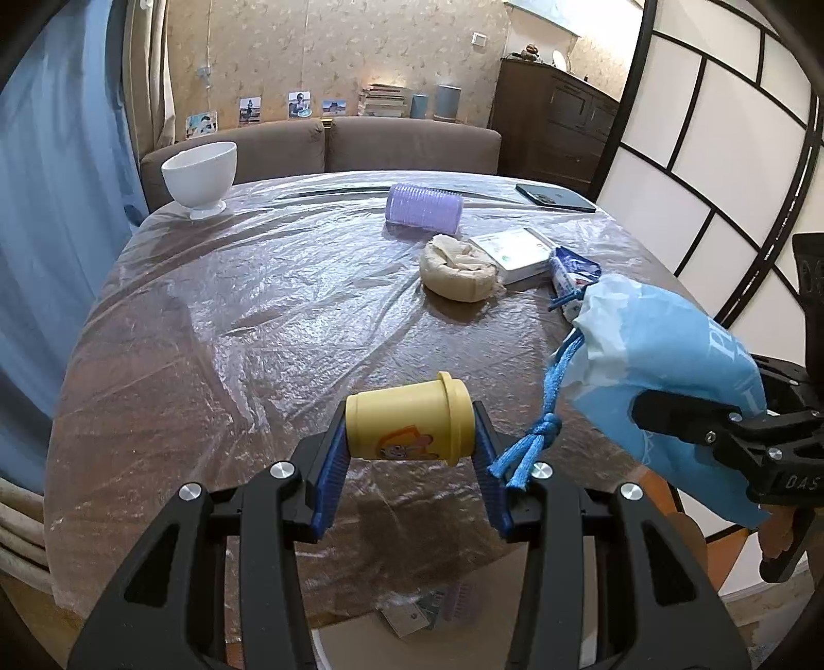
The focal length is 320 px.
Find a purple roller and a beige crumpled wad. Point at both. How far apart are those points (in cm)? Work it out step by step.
Purple roller: pixel (425, 209), depth ≈ 27.2 cm
Beige crumpled wad: pixel (459, 271), depth ≈ 21.4 cm
Difference in the image plane ≈ 7.3 cm
Depth difference = 27.2 - 21.4 = 5.8 cm
Total distance = √(difference in the image plane² + depth difference²) = √(7.3² + 5.8²) = 9.3 cm
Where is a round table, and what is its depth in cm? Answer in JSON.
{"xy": [231, 335], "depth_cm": 17.7}
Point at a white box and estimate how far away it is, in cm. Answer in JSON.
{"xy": [515, 248], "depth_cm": 25.9}
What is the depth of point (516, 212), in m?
0.36
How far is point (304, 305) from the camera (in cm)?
20.3
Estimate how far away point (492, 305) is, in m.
0.23
